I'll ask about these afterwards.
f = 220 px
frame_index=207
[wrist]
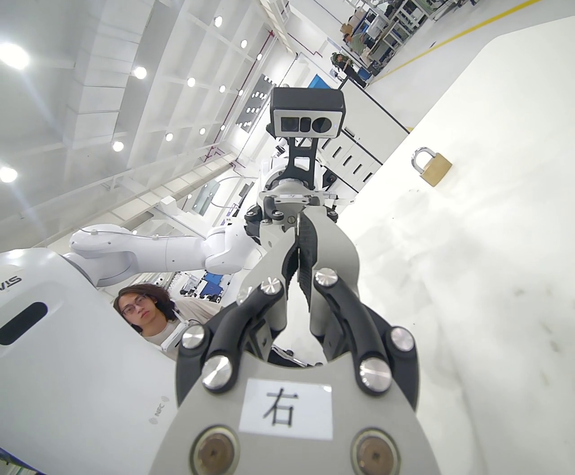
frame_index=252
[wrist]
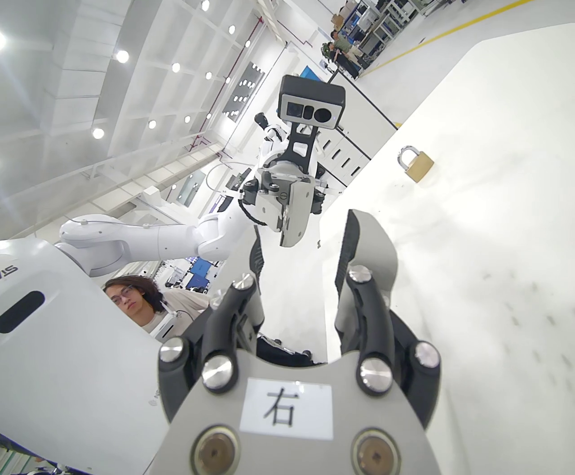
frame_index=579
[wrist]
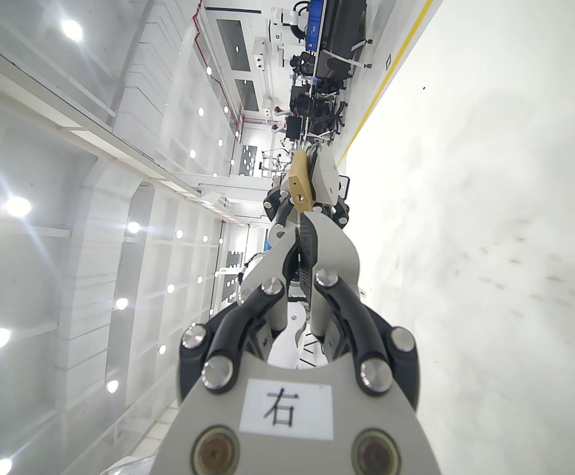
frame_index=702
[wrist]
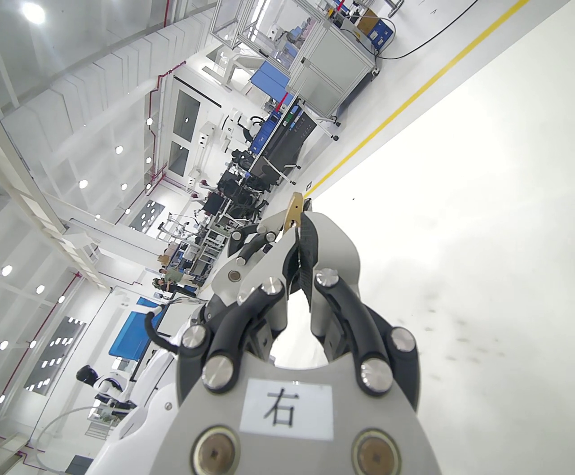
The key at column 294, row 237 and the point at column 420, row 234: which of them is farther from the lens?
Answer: point at column 420, row 234
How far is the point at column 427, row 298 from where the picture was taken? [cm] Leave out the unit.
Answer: 24.3
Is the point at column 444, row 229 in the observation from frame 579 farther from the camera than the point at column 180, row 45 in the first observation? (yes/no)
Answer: no
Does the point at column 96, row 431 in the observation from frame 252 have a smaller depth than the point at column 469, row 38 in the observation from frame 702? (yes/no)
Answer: yes
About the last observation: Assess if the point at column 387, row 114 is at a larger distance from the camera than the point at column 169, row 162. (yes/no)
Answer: no
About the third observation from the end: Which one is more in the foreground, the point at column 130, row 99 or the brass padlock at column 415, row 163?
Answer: brass padlock at column 415, row 163
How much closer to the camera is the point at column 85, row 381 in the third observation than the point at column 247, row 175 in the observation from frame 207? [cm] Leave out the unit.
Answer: 315.4
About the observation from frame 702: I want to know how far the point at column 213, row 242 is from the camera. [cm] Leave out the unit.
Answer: 615.4
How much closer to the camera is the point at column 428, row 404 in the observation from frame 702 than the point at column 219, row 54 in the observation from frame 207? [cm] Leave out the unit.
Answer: 404.7
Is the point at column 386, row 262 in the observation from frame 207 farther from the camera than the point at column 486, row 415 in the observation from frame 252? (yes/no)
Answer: yes
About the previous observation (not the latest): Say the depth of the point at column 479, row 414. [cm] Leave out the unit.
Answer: 17.2
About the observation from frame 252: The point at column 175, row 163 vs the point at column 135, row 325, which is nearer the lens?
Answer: point at column 135, row 325
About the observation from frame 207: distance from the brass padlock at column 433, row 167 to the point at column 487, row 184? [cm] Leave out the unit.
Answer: 9.4
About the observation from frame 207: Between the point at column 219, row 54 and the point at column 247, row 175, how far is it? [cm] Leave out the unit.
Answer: 260.5
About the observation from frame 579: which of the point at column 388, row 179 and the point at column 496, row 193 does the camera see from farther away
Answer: point at column 388, row 179
